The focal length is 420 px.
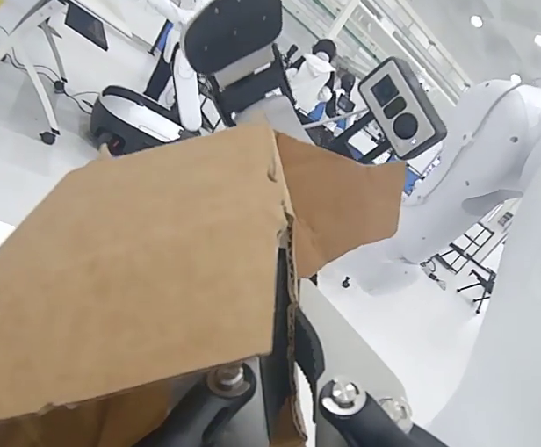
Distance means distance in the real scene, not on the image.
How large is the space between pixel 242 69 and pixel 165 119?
8.687ft

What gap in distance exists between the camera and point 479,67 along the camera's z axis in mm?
6058

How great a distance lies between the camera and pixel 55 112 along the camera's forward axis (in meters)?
2.75

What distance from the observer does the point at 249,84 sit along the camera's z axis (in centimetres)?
27.6

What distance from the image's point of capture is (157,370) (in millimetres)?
66

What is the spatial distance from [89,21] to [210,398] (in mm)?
2475

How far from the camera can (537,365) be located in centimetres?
28.7

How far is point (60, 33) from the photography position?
3575mm

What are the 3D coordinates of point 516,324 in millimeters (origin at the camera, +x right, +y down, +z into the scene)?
(190, 77, 306)

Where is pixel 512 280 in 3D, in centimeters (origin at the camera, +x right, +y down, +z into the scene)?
(19.1, 4.4, 31.8)

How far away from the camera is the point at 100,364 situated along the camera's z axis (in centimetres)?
6.8

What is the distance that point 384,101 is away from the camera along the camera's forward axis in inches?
12.05

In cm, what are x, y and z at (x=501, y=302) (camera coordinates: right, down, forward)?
(18.8, 6.4, 32.8)

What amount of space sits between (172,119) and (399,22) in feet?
15.80

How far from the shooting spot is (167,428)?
0.254 ft
